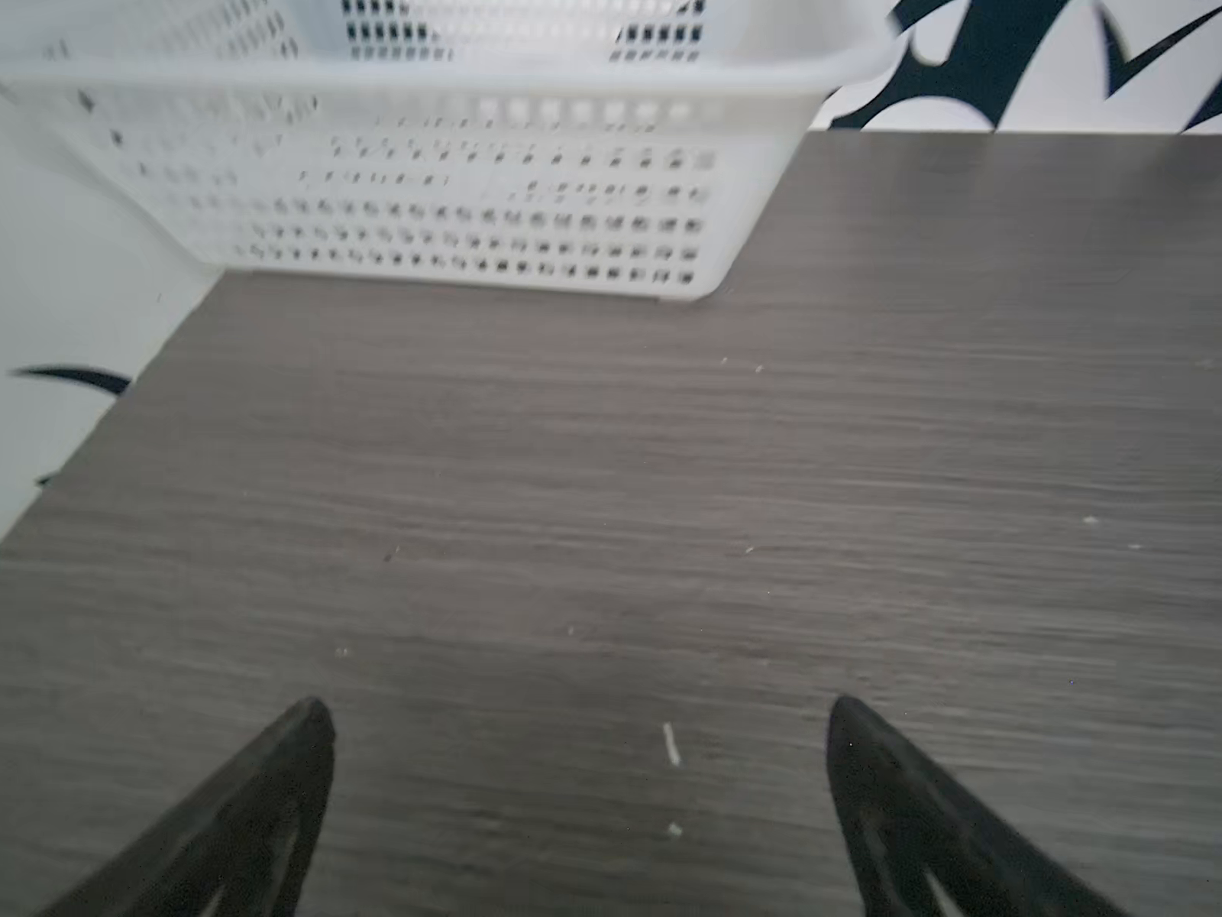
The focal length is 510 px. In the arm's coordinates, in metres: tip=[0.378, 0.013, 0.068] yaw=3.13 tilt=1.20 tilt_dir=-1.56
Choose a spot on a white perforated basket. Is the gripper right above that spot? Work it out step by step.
White perforated basket: pixel (561, 144)
Spot straight below the gripper: (574, 796)
Gap right in the picture ~ 0.000 m
Gap up in the picture ~ 0.170 m
Picture right, in the arm's axes = (cos(yaw), sin(yaw)) = (cos(3.13), sin(3.13)) = (-1.000, 0.012)
Picture up, in the arm's axes = (-sin(yaw), cos(yaw)) = (-0.012, -1.000)
Move = gap right * picture right + gap up * picture up = 0.000 * (-1.000, 0.012) + 0.170 * (-0.012, -1.000) = (-0.002, -0.170) m
New position = tip + move = (0.378, 0.013) + (-0.002, -0.170) = (0.376, -0.157) m
Length of the move = sqrt((-0.002)**2 + (-0.170)**2) = 0.170 m
Lined up (within 0.02 m)? 0.170 >= 0.02, so no
